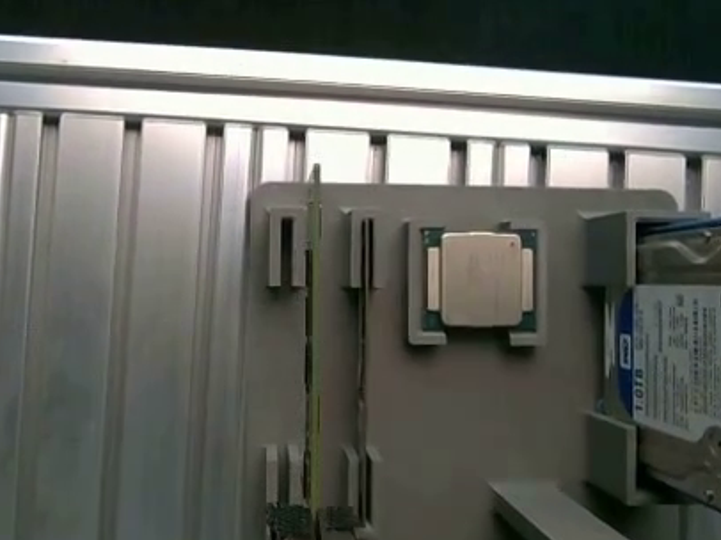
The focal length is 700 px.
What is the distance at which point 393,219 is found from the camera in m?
0.334

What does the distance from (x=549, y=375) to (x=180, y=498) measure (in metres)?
0.184

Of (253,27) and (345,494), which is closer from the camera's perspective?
(345,494)

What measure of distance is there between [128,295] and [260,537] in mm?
129

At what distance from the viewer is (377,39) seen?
119.9cm

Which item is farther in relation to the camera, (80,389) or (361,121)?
(361,121)

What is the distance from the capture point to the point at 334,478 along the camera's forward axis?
323 millimetres

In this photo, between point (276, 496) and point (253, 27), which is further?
point (253, 27)

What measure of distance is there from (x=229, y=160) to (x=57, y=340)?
4.68 inches

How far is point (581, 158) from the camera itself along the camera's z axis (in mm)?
357

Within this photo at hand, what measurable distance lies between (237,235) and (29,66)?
130mm

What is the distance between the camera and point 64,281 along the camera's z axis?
32.0 centimetres

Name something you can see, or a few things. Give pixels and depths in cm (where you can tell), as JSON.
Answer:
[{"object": "grey holder", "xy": [459, 427], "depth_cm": 33.5}, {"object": "ram", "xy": [316, 356]}]

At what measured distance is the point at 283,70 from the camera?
337mm

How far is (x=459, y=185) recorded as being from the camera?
1.120ft

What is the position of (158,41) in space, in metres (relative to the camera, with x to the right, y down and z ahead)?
(-0.337, -0.383, 1.135)

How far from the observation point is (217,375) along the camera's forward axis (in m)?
0.328

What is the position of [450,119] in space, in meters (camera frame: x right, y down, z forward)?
(0.043, -0.074, 0.348)
